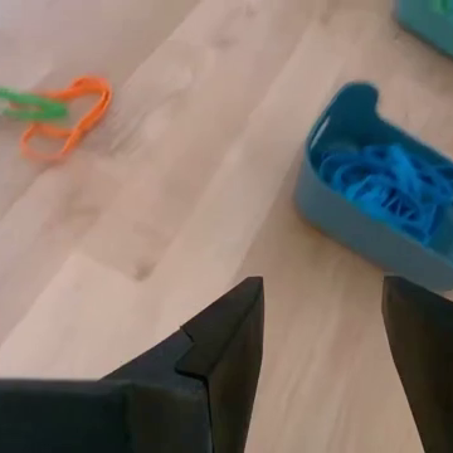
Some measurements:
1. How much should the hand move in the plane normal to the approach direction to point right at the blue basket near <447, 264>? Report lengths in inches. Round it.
Shift 3 in to the right and 2 in down.
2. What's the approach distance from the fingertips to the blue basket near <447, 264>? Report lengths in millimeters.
Approx. 125 mm.
